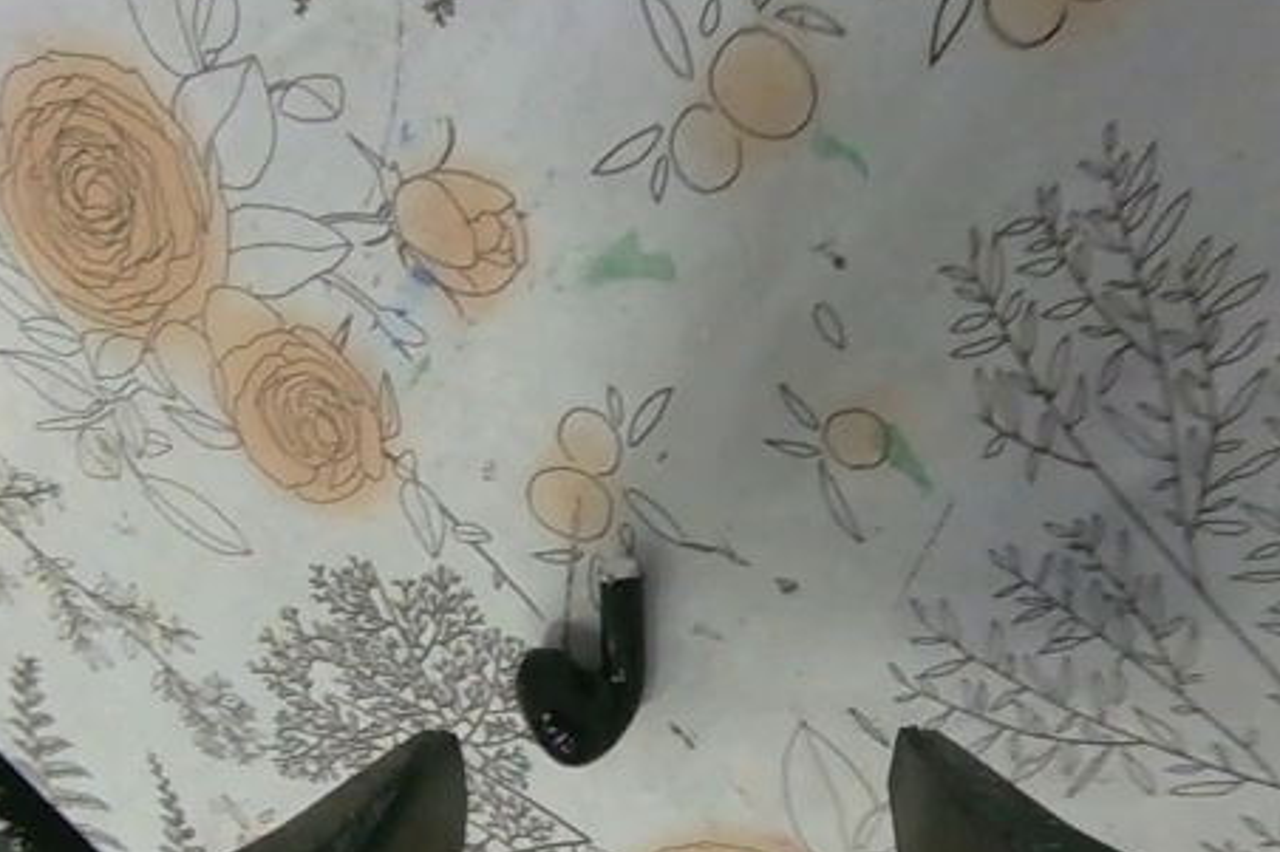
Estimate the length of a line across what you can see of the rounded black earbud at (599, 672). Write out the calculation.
Real span ≈ 2.3 cm
Endpoints: (532, 734), (645, 630)
Apparent span = √((645 - 532)² + (734 - 630)²) = 154 px
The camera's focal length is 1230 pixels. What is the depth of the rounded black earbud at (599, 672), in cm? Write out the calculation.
Depth = focal length · real span / apparent span = 1230 · 2.3 / 154 = 18.4 cm
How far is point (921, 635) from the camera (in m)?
0.164
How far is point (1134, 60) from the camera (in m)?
0.126
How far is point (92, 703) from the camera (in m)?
0.224
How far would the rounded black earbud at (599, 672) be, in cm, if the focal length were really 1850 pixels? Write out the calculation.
Depth = focal length · real span / apparent span = 1850 · 2.3 / 154 = 27.6 cm
